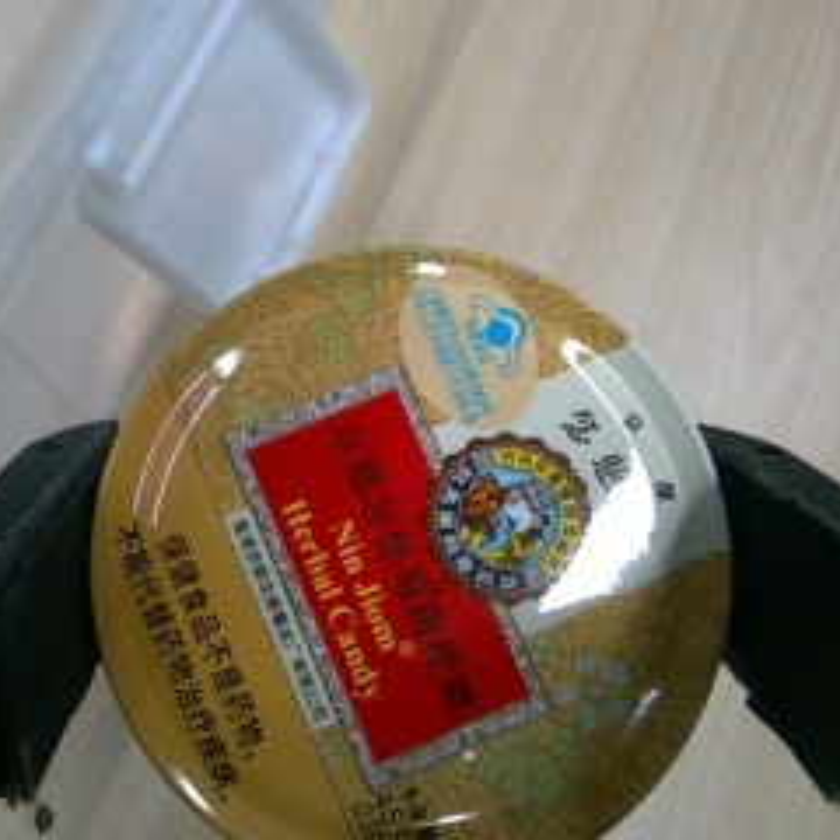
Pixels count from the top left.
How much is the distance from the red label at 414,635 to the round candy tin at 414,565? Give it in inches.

0.3 in.

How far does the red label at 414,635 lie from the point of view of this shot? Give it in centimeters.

7.7 cm.

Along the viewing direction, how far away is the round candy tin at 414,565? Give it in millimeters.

77 mm.

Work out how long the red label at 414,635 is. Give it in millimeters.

34 mm.

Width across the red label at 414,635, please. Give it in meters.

0.014 m.

